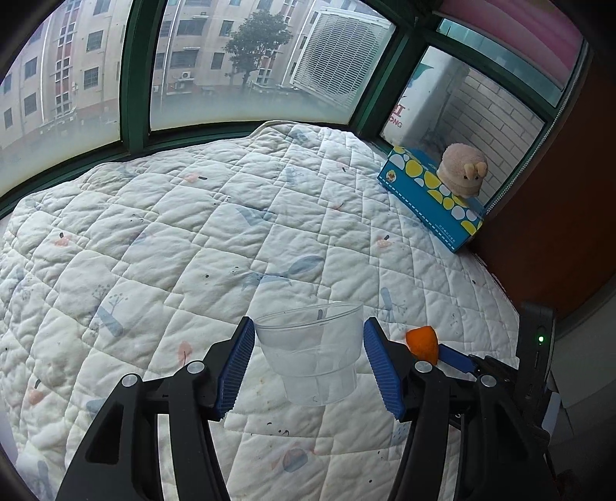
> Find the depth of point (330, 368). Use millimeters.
I'd say 123 mm.
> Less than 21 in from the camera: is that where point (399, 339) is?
Yes.
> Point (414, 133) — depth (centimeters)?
It's 77.9 cm away.
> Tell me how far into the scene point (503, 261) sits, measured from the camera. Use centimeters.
Its depth is about 38.9 cm.
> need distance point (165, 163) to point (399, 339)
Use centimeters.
The distance is about 40.9 cm.
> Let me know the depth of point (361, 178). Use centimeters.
Estimated at 44.6 cm.
